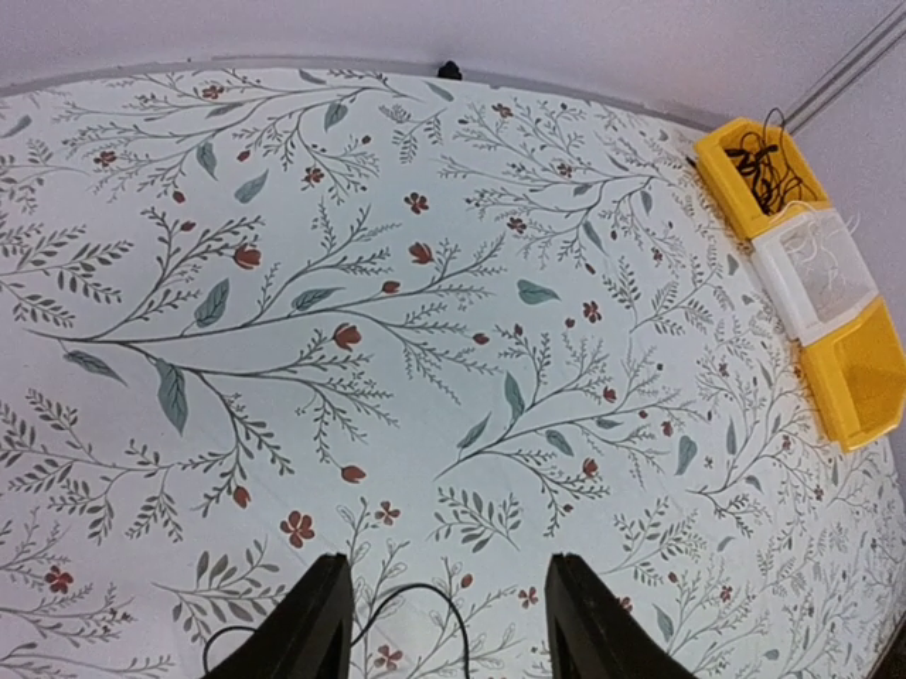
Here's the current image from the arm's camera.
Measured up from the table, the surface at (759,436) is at 0.0 cm.
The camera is 24.3 cm above the table.
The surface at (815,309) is 4.6 cm above the table.
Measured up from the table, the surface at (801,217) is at 7.6 cm.
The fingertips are 14.3 cm off the table.
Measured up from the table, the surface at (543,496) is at 0.0 cm.
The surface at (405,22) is 2.8 cm above the table.
